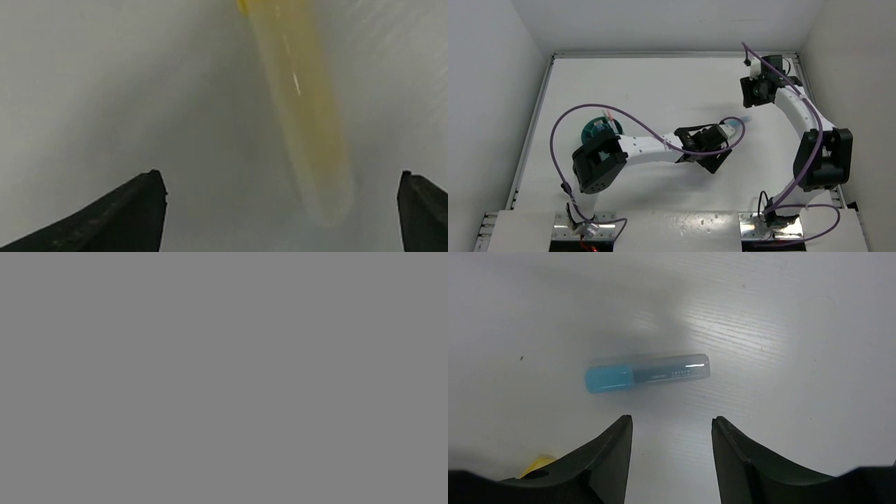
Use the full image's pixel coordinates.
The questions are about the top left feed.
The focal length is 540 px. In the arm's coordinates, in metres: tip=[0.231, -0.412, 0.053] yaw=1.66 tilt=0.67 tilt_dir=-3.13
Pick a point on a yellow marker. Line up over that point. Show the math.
Yellow marker: pixel (278, 83)
Spot straight below the gripper: (276, 146)
Gap right in the image ~ 0.001 m
Gap up in the image ~ 0.023 m
Image right, in the arm's axes = (cos(yaw), sin(yaw)) = (cos(1.66), sin(1.66)) = (-0.089, 0.996)
Image up, in the arm's axes = (-sin(yaw), cos(yaw)) = (-0.996, -0.089)
Move = gap right * image right + gap up * image up = 0.001 * (-0.089, 0.996) + 0.023 * (-0.996, -0.089) = (-0.023, -0.001) m
Goal = tip + move = (0.231, -0.412) + (-0.023, -0.001) = (0.208, -0.413) m
Distance to move = sqrt((-0.023)**2 + (-0.001)**2) = 0.023 m
Lined up already (within 0.02 m)? 0.023 >= 0.02, so no
